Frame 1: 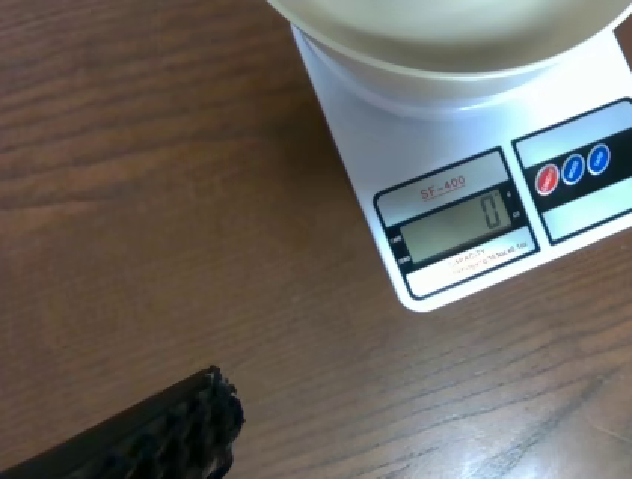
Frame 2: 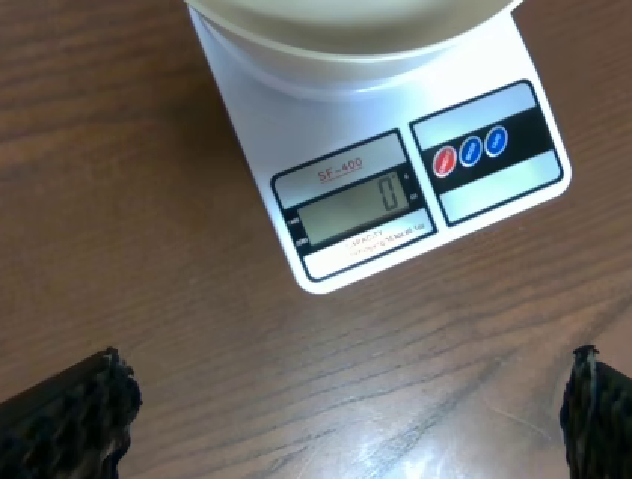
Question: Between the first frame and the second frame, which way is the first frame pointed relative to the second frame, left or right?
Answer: Left

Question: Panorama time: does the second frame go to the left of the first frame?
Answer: No

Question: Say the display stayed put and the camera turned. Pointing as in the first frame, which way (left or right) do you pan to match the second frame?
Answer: Right

